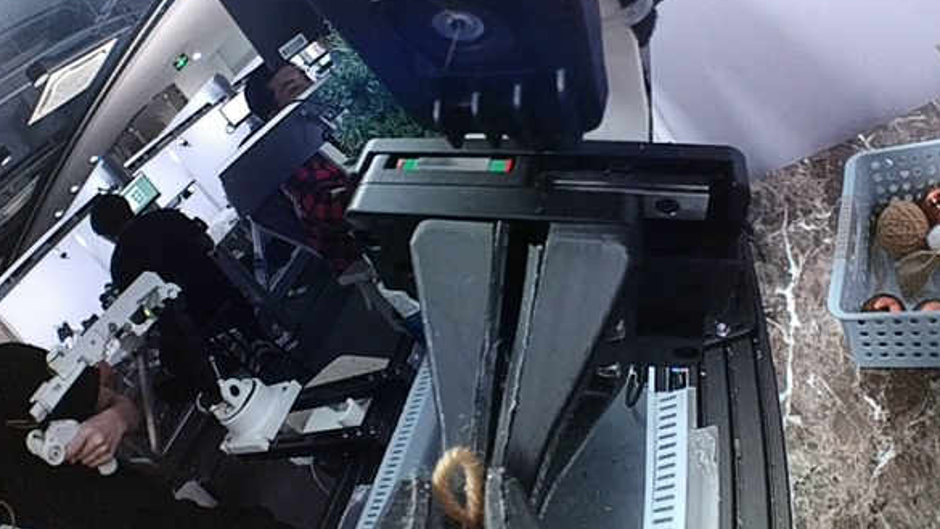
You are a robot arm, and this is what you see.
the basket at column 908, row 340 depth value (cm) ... 31.8
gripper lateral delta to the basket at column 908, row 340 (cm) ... right by 34.8
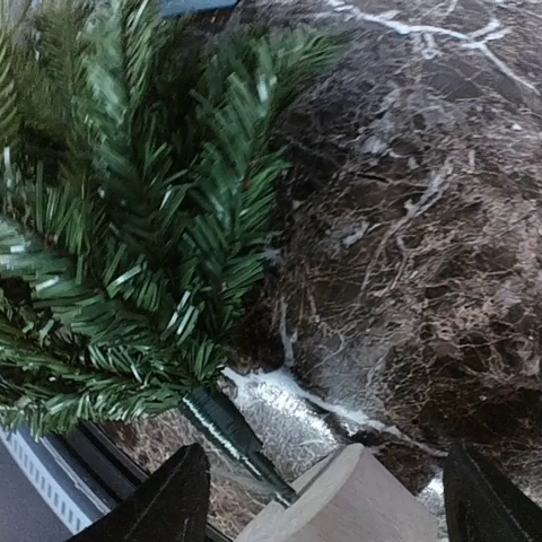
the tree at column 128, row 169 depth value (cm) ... 12.0
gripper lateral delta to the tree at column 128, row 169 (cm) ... left by 6.9
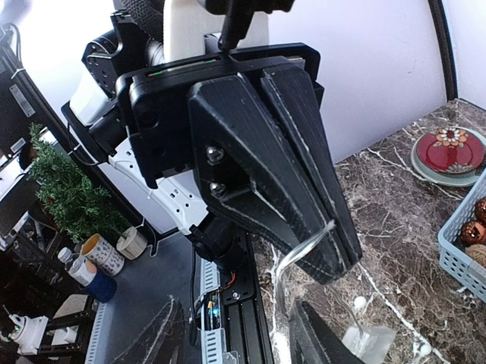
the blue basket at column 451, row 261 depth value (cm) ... 26.4
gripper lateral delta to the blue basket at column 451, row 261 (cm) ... right by 29.8
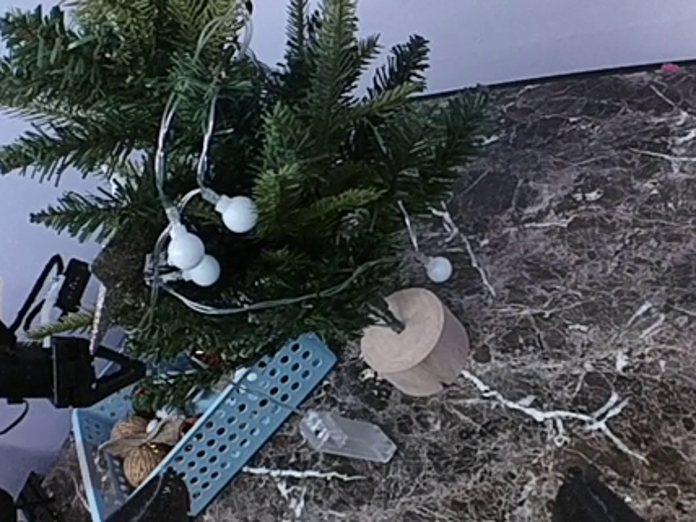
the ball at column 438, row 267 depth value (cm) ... 50.1
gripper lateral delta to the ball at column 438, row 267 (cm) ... right by 5.9
